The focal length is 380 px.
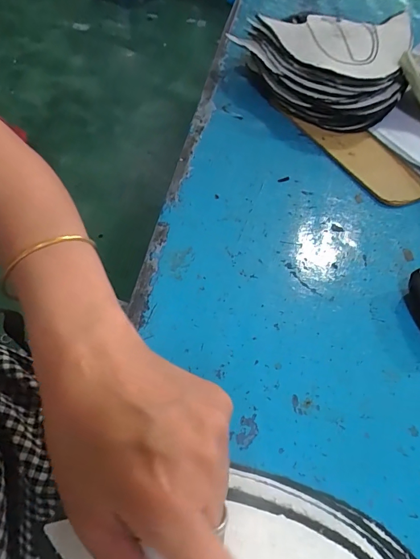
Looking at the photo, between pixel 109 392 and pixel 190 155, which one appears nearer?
pixel 109 392

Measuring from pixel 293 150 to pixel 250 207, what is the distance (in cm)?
11.6

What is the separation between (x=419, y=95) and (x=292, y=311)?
1.126 feet

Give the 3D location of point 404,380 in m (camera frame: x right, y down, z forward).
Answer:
(0.139, 0.072, 0.269)

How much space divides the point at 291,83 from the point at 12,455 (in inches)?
18.71

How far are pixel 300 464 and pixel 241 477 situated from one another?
0.04m

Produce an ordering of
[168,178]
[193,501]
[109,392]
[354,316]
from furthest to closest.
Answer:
[168,178], [354,316], [109,392], [193,501]

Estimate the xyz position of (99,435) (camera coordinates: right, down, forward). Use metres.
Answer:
(-0.044, 0.063, 0.152)

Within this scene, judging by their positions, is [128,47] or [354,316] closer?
[354,316]

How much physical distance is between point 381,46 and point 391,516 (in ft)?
1.76

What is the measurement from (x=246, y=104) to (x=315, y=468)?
412 millimetres

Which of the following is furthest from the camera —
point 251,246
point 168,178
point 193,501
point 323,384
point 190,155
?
point 168,178

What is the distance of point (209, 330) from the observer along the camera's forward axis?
0.921 feet

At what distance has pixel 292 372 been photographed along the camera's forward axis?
0.868 feet

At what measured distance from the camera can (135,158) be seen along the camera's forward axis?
1.56 meters

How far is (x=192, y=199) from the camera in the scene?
1.197 ft

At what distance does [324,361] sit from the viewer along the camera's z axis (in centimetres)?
27.3

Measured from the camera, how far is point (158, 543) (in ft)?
0.44

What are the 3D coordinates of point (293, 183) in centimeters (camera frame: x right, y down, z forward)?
(8.8, -10.1, 39.4)

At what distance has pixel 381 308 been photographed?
307 mm

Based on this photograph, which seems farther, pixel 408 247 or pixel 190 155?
pixel 190 155

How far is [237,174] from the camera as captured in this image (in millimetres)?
389

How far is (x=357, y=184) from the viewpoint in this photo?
1.316ft
